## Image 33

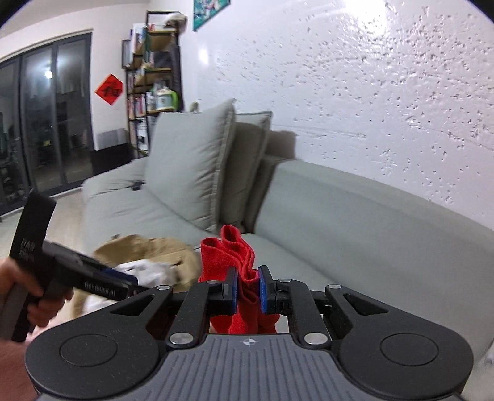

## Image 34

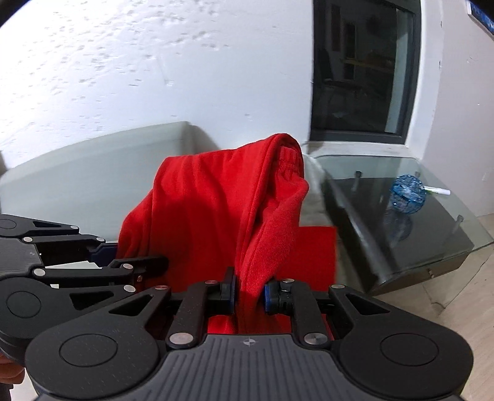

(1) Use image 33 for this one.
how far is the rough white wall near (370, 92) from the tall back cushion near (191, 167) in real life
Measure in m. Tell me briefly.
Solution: 0.645 meters or so.
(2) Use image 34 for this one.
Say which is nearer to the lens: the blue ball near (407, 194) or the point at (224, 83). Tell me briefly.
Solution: Should be the blue ball near (407, 194).
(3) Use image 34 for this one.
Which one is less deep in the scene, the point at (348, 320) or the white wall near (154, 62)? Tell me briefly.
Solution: It's the point at (348, 320).
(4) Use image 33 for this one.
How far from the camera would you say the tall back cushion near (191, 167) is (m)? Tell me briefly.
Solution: Roughly 0.809 meters from the viewpoint.
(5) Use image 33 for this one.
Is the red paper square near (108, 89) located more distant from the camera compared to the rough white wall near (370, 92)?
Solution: yes
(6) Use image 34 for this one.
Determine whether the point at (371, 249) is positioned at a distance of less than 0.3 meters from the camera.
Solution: no
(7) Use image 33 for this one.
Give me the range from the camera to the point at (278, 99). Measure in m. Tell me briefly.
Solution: Estimated at 0.828 meters.
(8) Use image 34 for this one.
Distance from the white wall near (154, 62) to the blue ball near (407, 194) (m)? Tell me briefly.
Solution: Best guess: 0.665 meters.
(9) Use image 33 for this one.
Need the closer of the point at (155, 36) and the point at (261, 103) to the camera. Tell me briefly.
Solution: The point at (261, 103) is closer to the camera.
